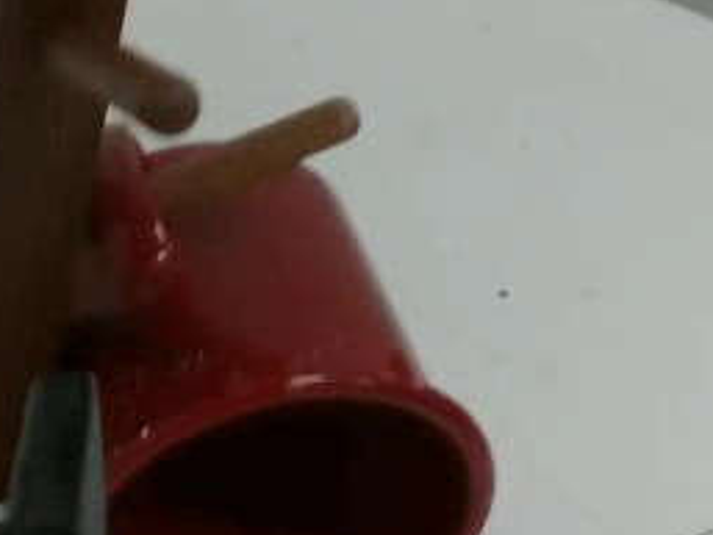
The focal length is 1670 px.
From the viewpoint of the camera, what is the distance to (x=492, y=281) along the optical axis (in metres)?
0.562

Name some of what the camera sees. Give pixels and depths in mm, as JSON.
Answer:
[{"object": "red mug", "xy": [276, 400], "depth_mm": 330}]

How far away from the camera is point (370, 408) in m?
0.420

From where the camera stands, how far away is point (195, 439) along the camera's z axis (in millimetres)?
443

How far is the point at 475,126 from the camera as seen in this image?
616 mm

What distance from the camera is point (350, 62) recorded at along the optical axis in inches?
24.48

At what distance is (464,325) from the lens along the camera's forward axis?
21.47 inches

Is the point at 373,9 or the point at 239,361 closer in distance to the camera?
the point at 239,361

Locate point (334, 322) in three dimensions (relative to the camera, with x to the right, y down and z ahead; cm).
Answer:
(-0.5, 1.2, 35.1)

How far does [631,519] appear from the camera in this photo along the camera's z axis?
50.9cm

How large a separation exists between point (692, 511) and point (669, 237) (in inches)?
4.65

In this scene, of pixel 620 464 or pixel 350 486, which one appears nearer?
pixel 350 486

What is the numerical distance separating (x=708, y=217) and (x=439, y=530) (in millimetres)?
259

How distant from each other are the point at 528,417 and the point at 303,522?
0.124 meters

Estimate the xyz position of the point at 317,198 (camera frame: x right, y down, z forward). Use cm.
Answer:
(-0.9, -1.6, 39.5)

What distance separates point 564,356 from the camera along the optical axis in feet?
1.797

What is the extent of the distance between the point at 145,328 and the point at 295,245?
0.147 ft
